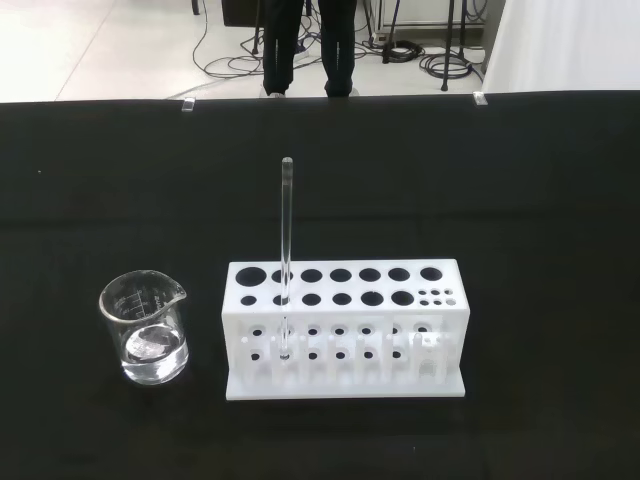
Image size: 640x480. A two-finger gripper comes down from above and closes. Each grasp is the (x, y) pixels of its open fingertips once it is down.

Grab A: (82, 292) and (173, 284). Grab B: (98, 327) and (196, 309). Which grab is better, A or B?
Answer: B

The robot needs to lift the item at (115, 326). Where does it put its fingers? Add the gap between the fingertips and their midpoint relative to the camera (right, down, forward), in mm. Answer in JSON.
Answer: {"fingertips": [[98, 328], [194, 300]], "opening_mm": 90, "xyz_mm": [-166, 69, 579]}

